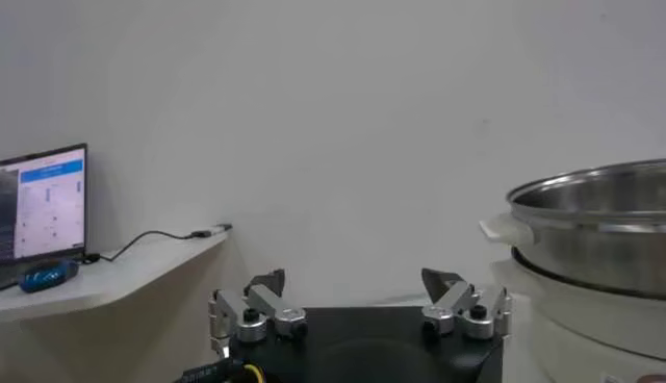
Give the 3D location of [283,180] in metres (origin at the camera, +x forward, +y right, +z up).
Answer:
(0.707, -0.109, 0.029)

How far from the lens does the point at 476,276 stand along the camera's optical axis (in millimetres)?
681

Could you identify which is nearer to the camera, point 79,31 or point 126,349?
point 79,31

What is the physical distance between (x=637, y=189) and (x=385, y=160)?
0.384m

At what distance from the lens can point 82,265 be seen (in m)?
0.614

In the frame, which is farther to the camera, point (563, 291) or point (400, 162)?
point (400, 162)

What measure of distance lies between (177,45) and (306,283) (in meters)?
0.565

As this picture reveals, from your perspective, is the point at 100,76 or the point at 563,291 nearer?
the point at 563,291

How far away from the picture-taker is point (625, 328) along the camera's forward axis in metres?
0.294

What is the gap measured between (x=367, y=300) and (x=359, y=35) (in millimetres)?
528

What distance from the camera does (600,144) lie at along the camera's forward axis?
619mm

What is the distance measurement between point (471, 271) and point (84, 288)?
648 mm

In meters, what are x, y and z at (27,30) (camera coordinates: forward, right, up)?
(0.743, -0.676, 0.358)

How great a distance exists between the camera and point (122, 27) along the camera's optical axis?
0.714m

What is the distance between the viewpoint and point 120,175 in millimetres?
757

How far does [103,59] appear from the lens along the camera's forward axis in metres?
0.729

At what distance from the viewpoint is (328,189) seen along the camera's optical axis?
0.697 metres

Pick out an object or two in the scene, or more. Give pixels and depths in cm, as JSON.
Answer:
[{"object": "laptop screen", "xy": [45, 203], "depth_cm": 73.5}]
